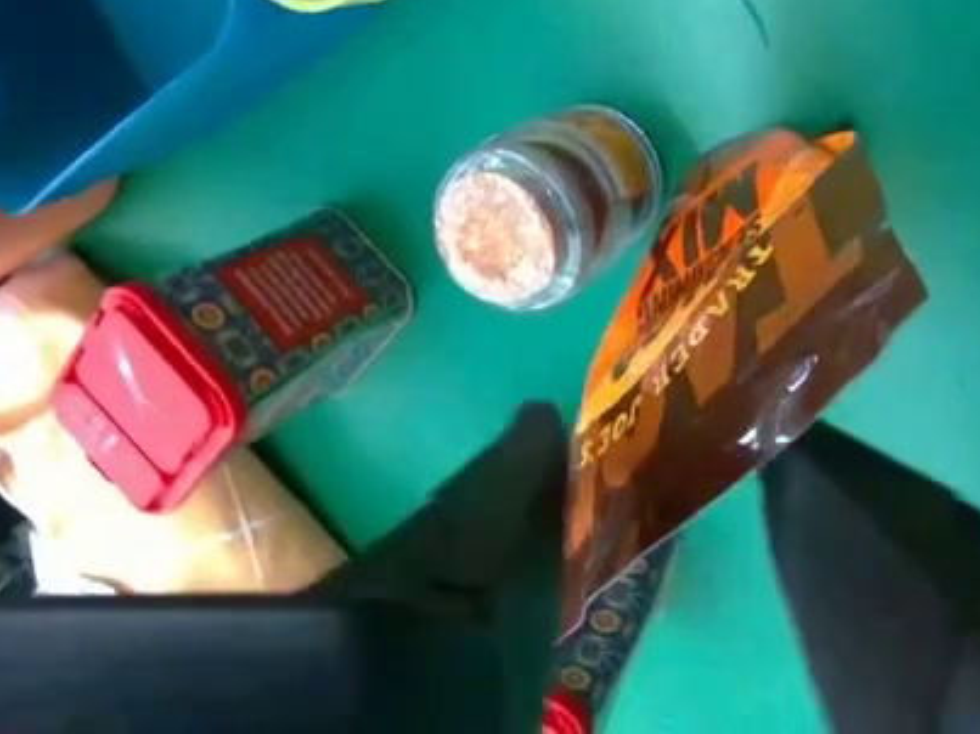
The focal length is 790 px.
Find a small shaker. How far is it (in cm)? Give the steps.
Location: (543, 200)
Edges: (500, 134), (595, 276)
Size in the image = √((595 − 500)² + (276 − 134)²) = 171 px
Physical size ≈ 3.9 cm
Depth = focal length × physical size ÷ size in the image = 790 × 3.9 ÷ 171 = 18.0 cm
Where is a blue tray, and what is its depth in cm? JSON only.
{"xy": [47, 57], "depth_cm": 25.1}
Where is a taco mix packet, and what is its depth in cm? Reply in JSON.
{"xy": [750, 334], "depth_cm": 8.2}
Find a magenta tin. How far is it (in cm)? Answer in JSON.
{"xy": [232, 334], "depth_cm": 20.3}
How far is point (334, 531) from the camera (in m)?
0.308
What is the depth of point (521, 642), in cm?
7.0
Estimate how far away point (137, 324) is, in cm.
19.2
